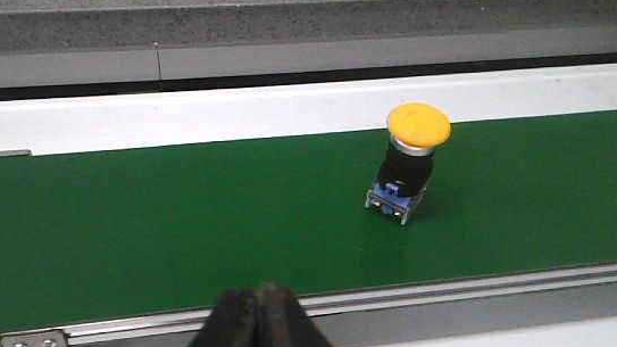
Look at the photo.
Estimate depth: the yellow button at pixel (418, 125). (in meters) 0.326 m.
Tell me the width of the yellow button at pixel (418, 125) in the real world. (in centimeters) 3.6 cm.
